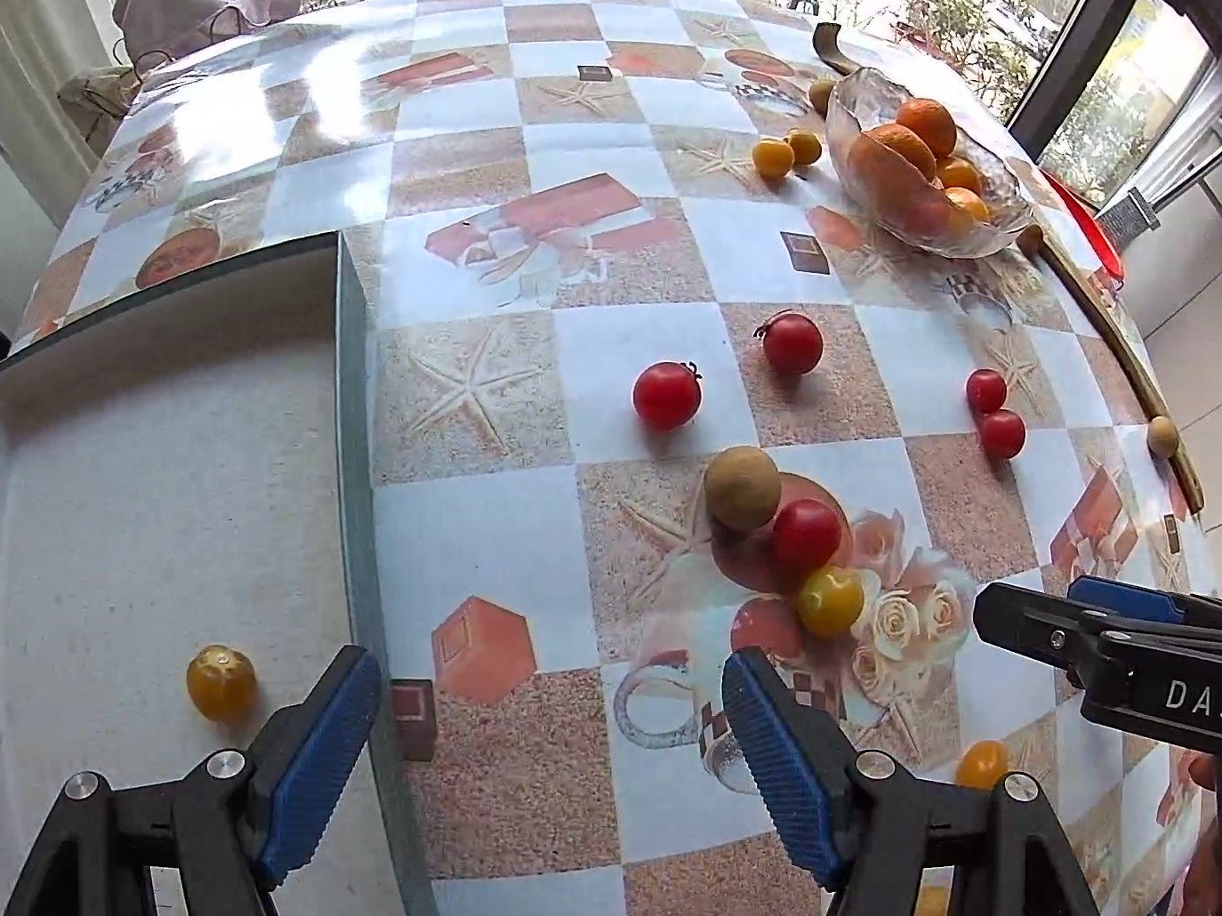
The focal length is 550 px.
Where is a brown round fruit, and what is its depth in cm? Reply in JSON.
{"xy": [740, 479], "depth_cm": 15.5}
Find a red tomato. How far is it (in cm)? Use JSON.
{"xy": [666, 390], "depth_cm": 16.7}
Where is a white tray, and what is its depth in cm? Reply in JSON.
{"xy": [147, 487], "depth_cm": 16.8}
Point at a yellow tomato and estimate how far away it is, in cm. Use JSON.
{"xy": [829, 599], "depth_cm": 14.7}
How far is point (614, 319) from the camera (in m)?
0.20
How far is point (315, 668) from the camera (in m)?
0.15
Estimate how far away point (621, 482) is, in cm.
17.6
